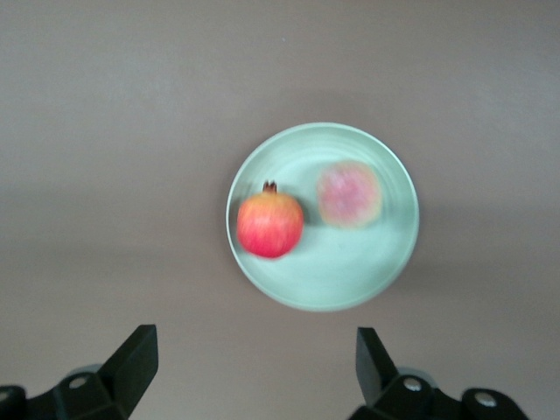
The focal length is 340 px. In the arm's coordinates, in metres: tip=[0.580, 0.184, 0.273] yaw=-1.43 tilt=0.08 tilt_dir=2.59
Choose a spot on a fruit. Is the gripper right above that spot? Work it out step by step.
Fruit: pixel (271, 214)
Where the gripper would land: (278, 237)
Error right in the image ≈ -0.007 m
Error up in the image ≈ 0.023 m
Image right, in the arm's axes = (cos(yaw), sin(yaw)) = (cos(-1.43), sin(-1.43)) = (0.140, -0.990)
Image up, in the arm's axes = (-sin(yaw), cos(yaw)) = (0.990, 0.140)
Move = error right × image right + error up × image up = -0.007 × (0.140, -0.990) + 0.023 × (0.990, 0.140) = (0.022, 0.010) m
Goal = tip + move = (0.580, 0.184) + (0.022, 0.010) = (0.602, 0.194) m
Distance to move = √(0.022² + 0.010²) = 0.024 m
Lined up (within 0.02 m)? 0.024 ≥ 0.02, so no
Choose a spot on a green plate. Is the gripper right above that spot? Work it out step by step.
Green plate: pixel (337, 269)
Where the gripper would land: (278, 237)
Error right in the image ≈ 0.069 m
Error up in the image ≈ -0.062 m
Image right, in the arm's axes = (cos(yaw), sin(yaw)) = (cos(-1.43), sin(-1.43)) = (0.140, -0.990)
Image up, in the arm's axes = (-sin(yaw), cos(yaw)) = (0.990, 0.140)
Move = error right × image right + error up × image up = 0.069 × (0.140, -0.990) + (-0.062) × (0.990, 0.140) = (-0.052, -0.077) m
Goal = tip + move = (0.580, 0.184) + (-0.052, -0.077) = (0.528, 0.107) m
Distance to move = √((-0.052)² + (-0.077)²) = 0.093 m
Lined up (within 0.02 m)? 0.093 ≥ 0.02, so no
